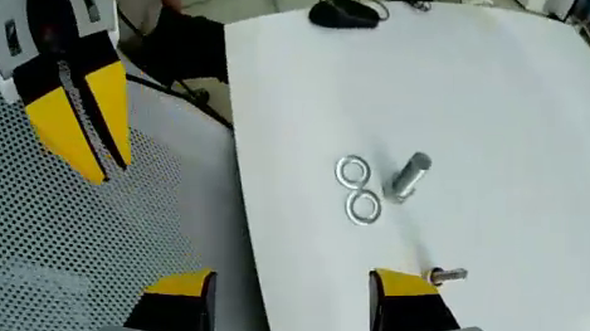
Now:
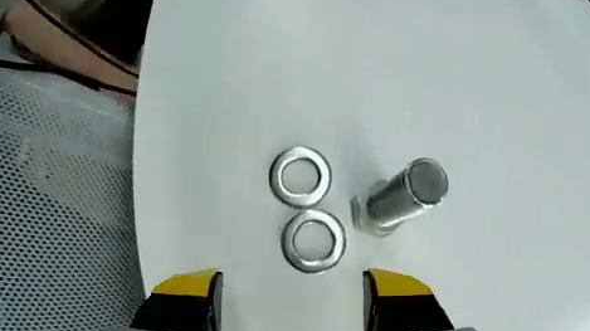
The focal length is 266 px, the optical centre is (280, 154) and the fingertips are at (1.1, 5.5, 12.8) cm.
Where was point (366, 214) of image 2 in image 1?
[392, 190]
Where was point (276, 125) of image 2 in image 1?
[332, 139]
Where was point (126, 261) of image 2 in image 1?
[225, 234]
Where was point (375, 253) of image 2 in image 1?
[397, 214]
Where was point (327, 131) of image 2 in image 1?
[366, 146]
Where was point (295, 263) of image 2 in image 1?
[352, 220]
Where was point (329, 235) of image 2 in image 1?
[371, 204]
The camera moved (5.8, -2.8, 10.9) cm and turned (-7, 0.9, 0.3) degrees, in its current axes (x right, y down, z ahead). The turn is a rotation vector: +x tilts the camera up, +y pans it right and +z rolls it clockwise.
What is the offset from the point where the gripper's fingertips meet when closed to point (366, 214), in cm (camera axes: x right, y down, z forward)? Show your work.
Match in image 1: (392, 190)
Lens distortion: small
Without the rotation = (392, 190) rotated by (7, -0.9, -0.3) degrees = (386, 157)
Shift in y = 157 - 214 = -57 px
Pixels from centre = 157 - 154 = 3 px
Depth = (focal length * move down - pixels from centre * move ahead) / shift = (266 * (-2.8) - 3 * 10.9) / (-57) = (-744.8 - 32.7) / (-57) = -777.5 / (-57) = 13.6 cm
Right of the camera ≈ 4.6 cm
Down from the camera ≈ 3.3 cm
From the fingertips = (right, down, depth) - fingertips = (4.6, 3.3, 13.6) - (1.1, 5.5, 12.8) = (3.5, -2.2, 0.8) cm
Would the fingertips close on that exact spot? no
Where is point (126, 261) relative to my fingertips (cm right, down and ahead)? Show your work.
Match in image 1: (225, 234)
Lens distortion: too large to triangulate
Estimated depth ≈ 16.8 cm
Right of the camera ≈ -11.9 cm
Down from the camera ≈ 8.2 cm
From the fingertips = (right, down, depth) - fingertips = (-11.9, 8.2, 16.8) - (1.1, 5.5, 12.8) = (-13.0, 2.7, 4.0) cm
Would the fingertips close on that exact spot? no
